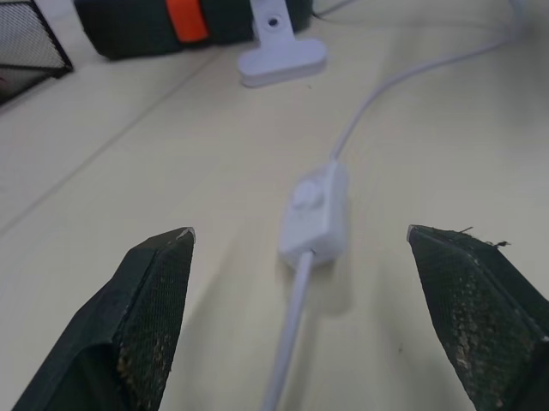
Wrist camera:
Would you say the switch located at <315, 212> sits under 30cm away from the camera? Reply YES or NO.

YES.

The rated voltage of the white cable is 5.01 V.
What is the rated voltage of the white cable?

5.01 V

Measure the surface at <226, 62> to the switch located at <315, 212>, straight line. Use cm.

Close to 23.7cm.

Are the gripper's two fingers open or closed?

Open

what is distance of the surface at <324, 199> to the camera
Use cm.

It's roughly 13.1cm from the lens.

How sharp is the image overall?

Somewhat soft and blurry

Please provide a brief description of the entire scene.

Two dark, worn gripper fingers extend over a pale surface on either side of a white cable fitted with a small inline switch. Behind the switch are a white clip-like object and a dark item with an orange band. Part of a black mesh object is visible in the upper left corner.

